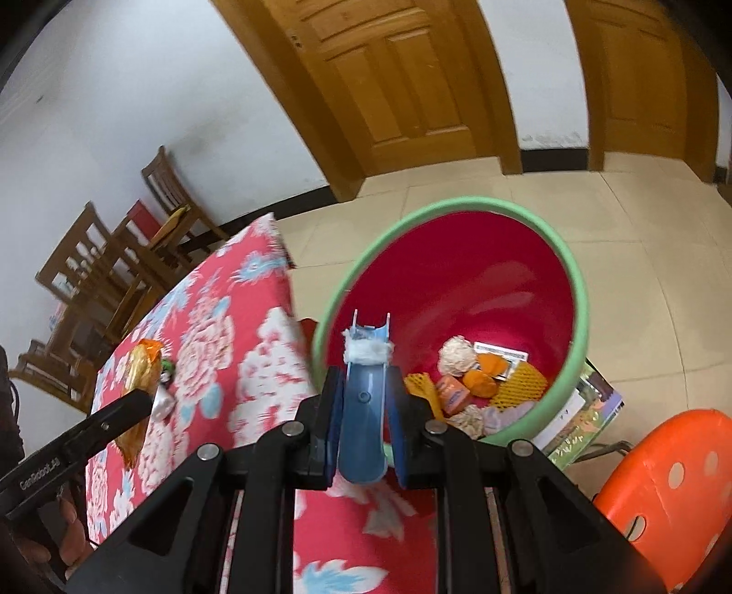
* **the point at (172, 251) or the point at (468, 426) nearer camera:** The point at (468, 426)
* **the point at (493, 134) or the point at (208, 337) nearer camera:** The point at (208, 337)
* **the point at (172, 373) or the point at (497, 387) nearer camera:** The point at (172, 373)
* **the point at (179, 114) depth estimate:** 113.1 centimetres
